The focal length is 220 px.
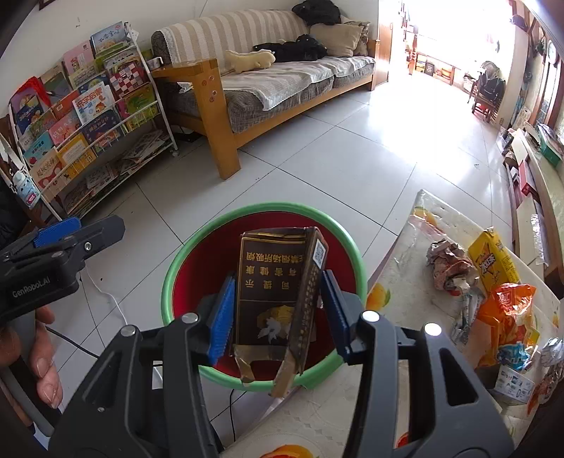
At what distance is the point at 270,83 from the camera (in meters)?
0.922

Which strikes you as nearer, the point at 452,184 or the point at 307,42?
the point at 452,184

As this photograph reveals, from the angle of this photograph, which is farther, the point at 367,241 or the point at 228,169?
the point at 228,169

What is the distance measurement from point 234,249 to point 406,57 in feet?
13.429

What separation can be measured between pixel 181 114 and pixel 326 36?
142.2 cm

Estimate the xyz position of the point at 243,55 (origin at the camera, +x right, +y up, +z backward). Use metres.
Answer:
(-0.237, 1.042, -1.064)

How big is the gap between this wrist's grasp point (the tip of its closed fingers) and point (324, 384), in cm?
16.2

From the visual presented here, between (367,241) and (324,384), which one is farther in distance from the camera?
(367,241)

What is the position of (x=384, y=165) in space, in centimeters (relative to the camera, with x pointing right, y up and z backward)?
(57.6, 30.9, -107.6)

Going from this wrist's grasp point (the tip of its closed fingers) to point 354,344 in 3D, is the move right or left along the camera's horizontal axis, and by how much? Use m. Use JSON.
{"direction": "right", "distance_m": 0.025}

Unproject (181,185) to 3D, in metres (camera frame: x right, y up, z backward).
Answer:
(-0.529, 0.190, -1.068)

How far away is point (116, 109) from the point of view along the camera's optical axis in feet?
2.595

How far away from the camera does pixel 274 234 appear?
0.119m

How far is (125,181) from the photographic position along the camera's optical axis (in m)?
1.166

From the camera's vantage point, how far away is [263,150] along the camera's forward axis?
1.199 metres

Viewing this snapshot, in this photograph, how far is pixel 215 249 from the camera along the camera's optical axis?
0.320m

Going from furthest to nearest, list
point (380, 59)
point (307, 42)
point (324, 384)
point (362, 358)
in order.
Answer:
point (380, 59)
point (307, 42)
point (324, 384)
point (362, 358)

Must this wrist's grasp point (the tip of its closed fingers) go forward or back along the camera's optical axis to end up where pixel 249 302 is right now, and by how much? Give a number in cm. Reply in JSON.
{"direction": "back", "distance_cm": 2.2}

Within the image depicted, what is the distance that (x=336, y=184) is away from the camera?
0.998m

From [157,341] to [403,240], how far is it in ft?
1.067

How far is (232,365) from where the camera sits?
217mm

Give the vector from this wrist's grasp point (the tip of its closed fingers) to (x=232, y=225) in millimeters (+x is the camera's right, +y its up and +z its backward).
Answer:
(-72, 29, -187)

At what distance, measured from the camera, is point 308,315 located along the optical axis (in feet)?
0.334

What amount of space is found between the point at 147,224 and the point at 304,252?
1047 millimetres

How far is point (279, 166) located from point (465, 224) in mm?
923

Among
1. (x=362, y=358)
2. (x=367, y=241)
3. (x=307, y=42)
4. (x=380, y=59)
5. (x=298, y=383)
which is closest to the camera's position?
(x=362, y=358)

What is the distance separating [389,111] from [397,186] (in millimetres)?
1019
